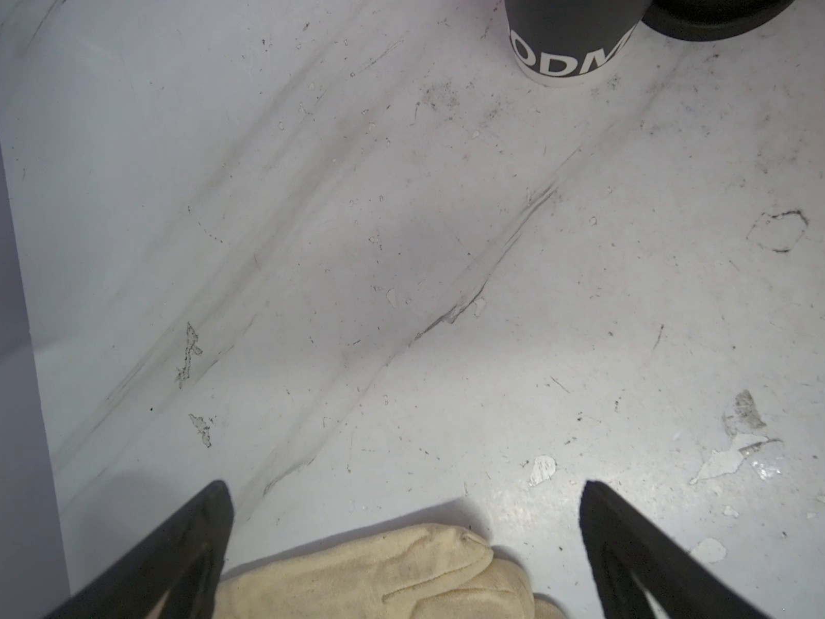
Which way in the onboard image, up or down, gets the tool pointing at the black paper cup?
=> up
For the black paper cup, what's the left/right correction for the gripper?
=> right by 7.3 cm
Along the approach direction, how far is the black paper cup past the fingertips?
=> ~12.9 cm
